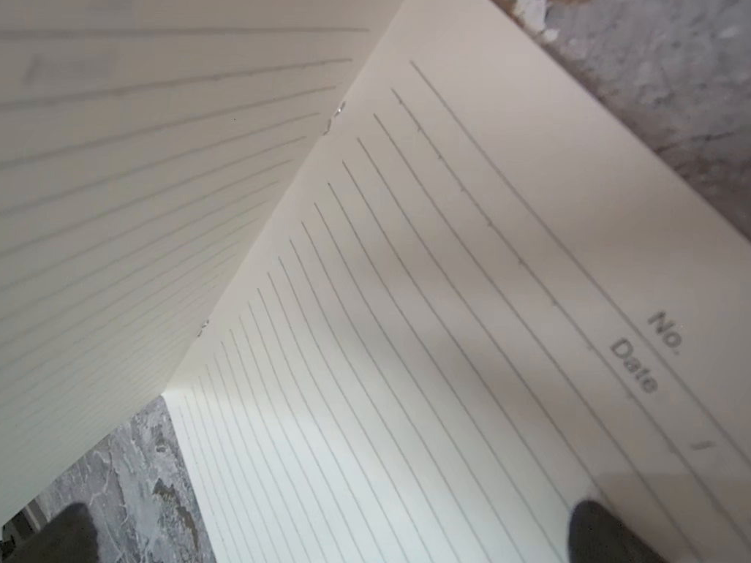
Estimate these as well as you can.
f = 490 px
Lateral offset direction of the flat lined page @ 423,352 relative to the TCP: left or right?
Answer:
right
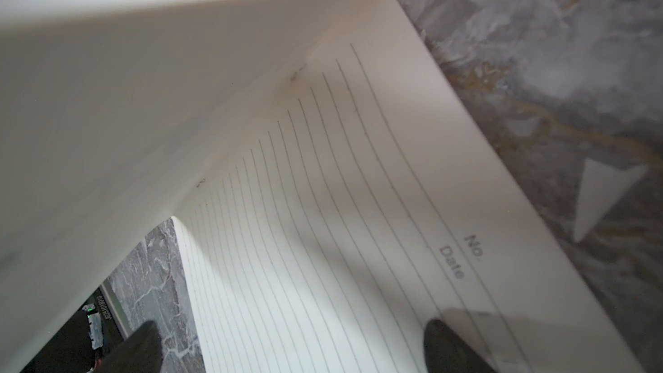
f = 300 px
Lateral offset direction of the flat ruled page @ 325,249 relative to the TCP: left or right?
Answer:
right
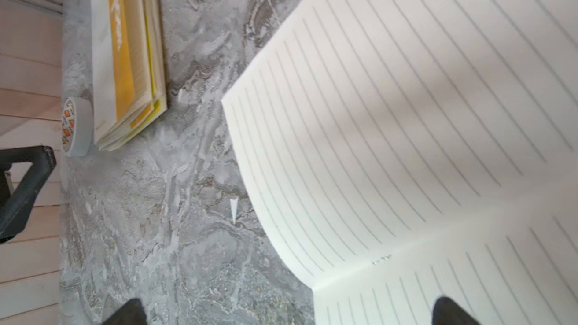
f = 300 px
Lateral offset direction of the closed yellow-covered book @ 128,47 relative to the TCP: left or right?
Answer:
left
